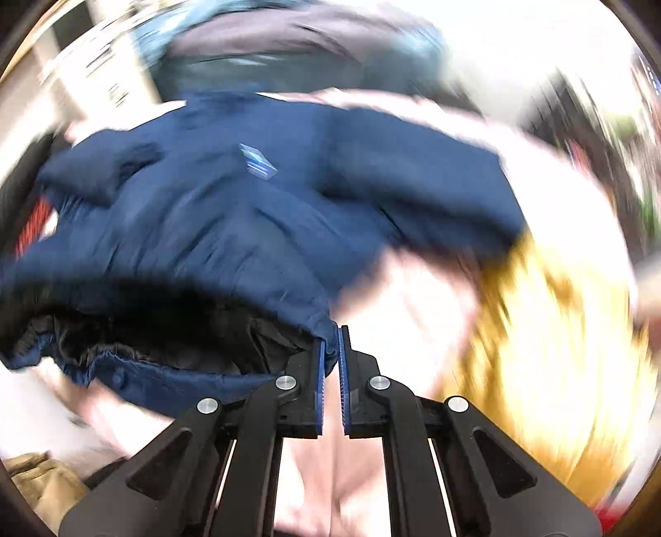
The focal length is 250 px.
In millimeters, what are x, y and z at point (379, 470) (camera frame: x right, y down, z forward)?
(55, 214, 201)

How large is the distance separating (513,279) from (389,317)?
0.14m

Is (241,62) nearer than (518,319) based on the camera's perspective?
No

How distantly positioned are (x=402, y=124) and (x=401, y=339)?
9.69 inches

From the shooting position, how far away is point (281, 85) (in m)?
0.77

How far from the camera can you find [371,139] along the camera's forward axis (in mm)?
248

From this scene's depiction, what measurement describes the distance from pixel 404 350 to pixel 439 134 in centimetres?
25.4

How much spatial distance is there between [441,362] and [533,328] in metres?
0.11

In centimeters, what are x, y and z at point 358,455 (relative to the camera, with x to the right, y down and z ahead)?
(3.2, 19.7, 21.2)

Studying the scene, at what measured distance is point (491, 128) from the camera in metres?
0.36

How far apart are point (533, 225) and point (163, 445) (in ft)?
1.39

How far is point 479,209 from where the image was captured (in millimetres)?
214

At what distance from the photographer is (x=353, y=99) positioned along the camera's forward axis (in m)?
0.40

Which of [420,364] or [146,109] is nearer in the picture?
[420,364]

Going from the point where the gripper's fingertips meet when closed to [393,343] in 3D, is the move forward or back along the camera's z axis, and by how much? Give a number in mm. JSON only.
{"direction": "forward", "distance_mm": 123}

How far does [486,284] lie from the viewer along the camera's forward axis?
0.831ft

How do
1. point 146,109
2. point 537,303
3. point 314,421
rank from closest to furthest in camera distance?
point 314,421
point 537,303
point 146,109

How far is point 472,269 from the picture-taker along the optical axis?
0.27m

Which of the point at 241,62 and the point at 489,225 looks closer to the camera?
the point at 489,225

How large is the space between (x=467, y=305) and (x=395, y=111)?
1.153 feet

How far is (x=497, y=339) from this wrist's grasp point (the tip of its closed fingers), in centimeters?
15.8

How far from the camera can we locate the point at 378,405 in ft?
0.22

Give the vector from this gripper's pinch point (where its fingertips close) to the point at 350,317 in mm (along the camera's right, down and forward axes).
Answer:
(22, 14, 132)

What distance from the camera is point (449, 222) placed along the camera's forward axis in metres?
0.23

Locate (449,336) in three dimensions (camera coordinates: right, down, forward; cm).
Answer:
(13.5, 7.5, 25.2)

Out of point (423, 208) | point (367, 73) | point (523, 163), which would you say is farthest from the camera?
point (367, 73)

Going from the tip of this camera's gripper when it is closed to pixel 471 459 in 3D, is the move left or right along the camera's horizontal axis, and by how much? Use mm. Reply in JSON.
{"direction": "right", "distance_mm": 34}
